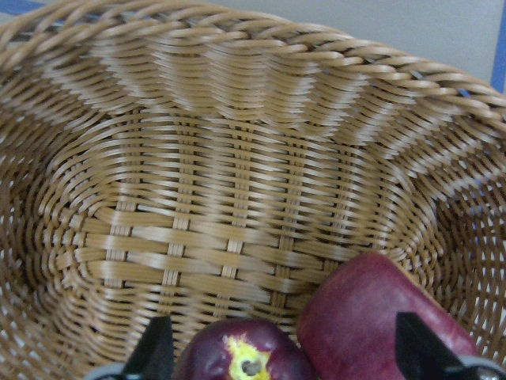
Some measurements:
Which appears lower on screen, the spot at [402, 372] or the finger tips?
the spot at [402, 372]

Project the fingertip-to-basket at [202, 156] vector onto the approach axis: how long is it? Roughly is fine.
6 centimetres

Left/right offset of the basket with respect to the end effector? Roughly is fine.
left 4 centimetres

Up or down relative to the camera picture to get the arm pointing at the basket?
up

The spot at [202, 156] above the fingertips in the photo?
yes

